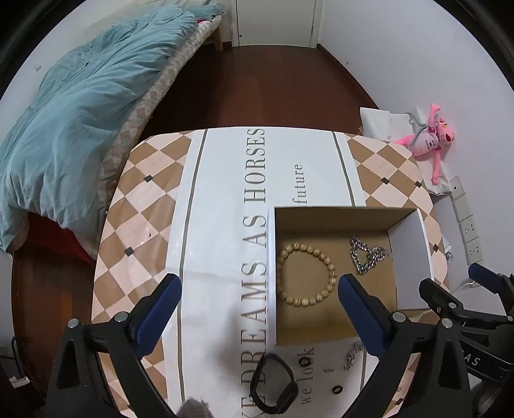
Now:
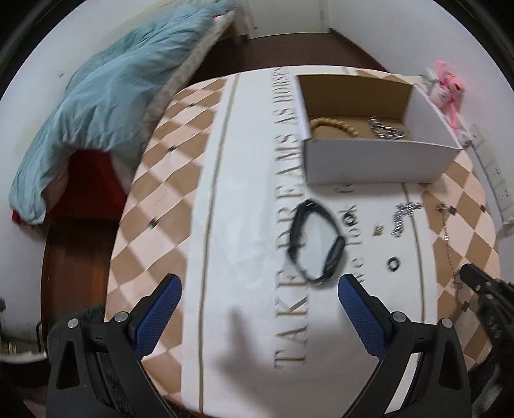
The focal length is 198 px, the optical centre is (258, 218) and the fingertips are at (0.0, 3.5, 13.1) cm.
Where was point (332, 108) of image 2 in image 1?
[309, 226]
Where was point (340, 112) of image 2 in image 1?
[320, 232]
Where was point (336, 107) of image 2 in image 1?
[313, 226]
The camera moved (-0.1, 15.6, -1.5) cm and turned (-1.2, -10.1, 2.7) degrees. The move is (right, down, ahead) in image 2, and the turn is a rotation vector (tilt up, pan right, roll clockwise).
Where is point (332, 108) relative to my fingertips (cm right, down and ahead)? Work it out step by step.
Same point in image 1: (309, 226)
Lens distortion: too large to triangulate
Estimated depth ≈ 22.4 cm
Right of the camera ≈ 10.1 cm
Down from the camera ≈ -14.9 cm
From the fingertips = (right, down, depth) − fingertips = (10.1, -14.9, 22.4) − (0.0, 3.5, 13.1) = (10.1, -18.4, 9.3) cm
Would closing now pinch that exact spot? no
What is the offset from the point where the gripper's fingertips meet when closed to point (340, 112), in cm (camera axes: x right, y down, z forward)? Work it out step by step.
Same point in image 1: (320, 232)
Lens distortion: too large to triangulate
Estimated depth ≈ 22.8 cm
Right of the camera ≈ 11.4 cm
Down from the camera ≈ -14.7 cm
From the fingertips = (right, down, depth) − fingertips = (11.4, -14.7, 22.8) − (0.0, 3.5, 13.1) = (11.4, -18.2, 9.7) cm
Would closing now pinch that exact spot? no
